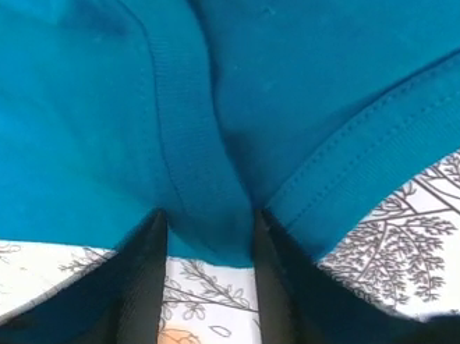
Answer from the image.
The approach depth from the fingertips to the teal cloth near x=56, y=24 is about 0.028 meters.
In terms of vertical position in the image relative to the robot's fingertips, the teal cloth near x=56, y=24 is further up.
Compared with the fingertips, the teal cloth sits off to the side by 0.038 meters to the left.
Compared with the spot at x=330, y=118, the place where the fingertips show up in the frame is lower.
